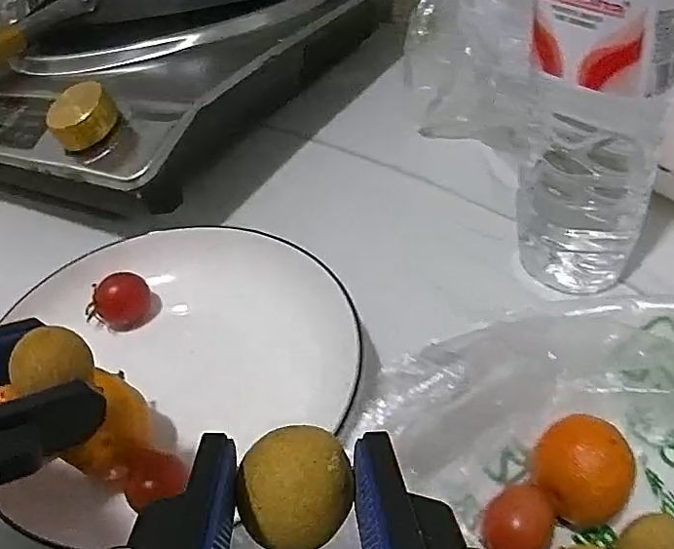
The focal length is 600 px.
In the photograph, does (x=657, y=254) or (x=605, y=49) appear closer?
(x=605, y=49)

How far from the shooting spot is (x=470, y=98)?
0.398m

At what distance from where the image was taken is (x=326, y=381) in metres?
0.236

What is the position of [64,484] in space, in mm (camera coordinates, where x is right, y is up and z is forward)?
(-111, -86, 217)

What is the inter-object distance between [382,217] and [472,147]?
0.104 meters

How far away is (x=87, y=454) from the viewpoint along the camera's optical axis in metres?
0.192

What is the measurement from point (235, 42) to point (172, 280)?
0.571 ft

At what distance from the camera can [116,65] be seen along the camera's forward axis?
0.373m

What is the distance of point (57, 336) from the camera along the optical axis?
150mm

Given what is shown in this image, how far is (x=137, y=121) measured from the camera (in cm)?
31.6

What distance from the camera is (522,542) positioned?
17.7 cm

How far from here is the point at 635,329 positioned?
22.2cm

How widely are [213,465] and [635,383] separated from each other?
18.7 centimetres

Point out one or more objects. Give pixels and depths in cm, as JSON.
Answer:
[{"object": "plate", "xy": [282, 289], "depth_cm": 28.0}, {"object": "tomato", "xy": [518, 520], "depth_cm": 18.0}]

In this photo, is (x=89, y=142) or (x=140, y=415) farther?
(x=89, y=142)

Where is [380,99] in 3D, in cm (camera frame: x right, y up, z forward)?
(3.6, 14.2, 47.4)

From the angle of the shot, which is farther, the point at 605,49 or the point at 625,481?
the point at 605,49

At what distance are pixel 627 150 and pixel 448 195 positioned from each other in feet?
0.466
